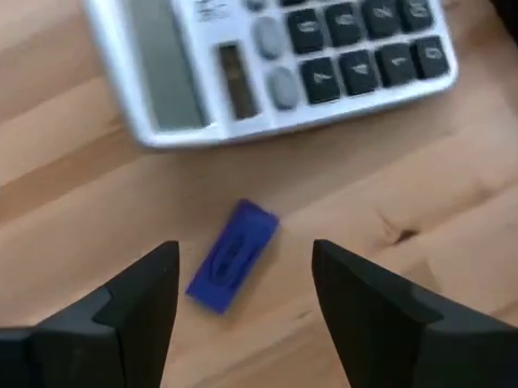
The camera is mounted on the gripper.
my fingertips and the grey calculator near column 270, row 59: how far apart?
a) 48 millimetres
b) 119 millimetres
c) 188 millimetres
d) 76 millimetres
d
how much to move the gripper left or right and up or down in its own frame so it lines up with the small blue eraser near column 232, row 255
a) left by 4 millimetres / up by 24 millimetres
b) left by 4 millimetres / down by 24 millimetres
b
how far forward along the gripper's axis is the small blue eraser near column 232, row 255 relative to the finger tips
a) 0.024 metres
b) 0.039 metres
b
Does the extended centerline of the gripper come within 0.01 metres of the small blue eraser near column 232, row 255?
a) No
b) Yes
a
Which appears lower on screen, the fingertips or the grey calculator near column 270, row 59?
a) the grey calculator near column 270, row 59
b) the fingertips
b
